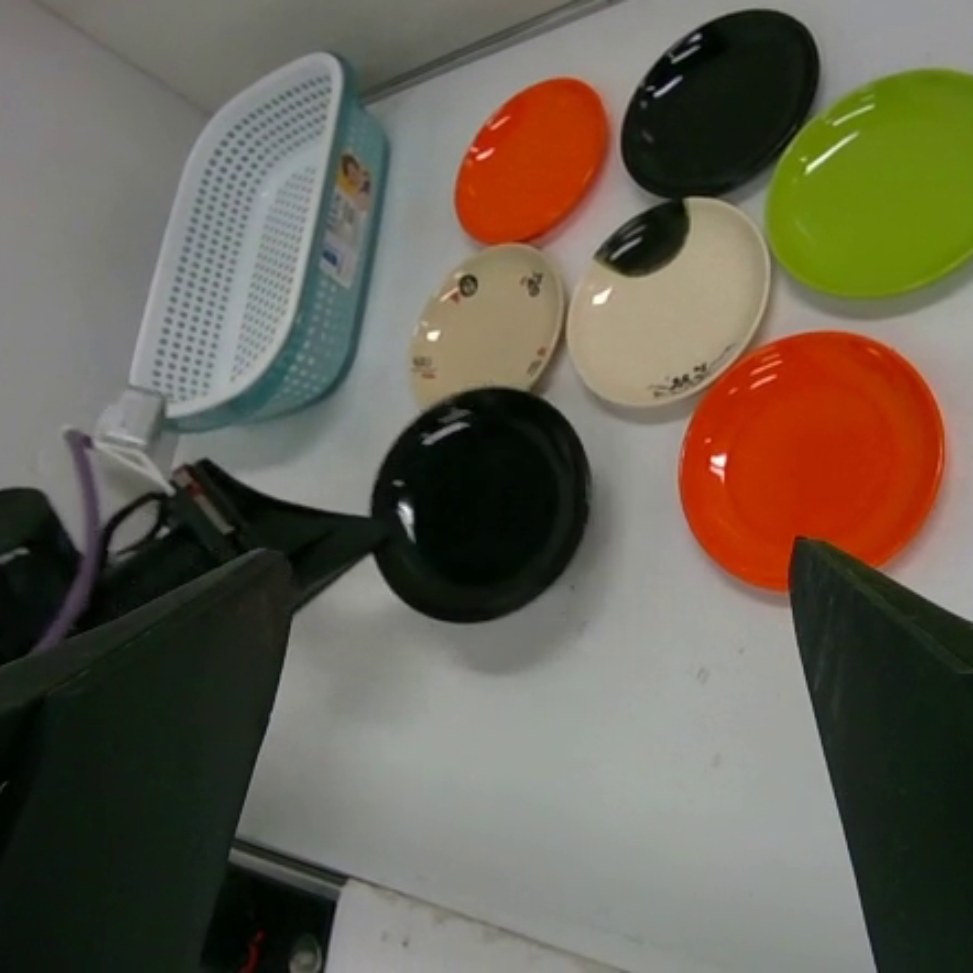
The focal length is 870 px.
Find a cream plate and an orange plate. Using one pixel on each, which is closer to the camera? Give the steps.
Cream plate: at (489, 329), depth ≈ 67.0 cm
Orange plate: at (817, 439), depth ≈ 48.1 cm
Comparison: 48.1 < 67.0
Answer: orange plate
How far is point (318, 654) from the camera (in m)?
0.671
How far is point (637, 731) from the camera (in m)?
0.497
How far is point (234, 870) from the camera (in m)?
0.633
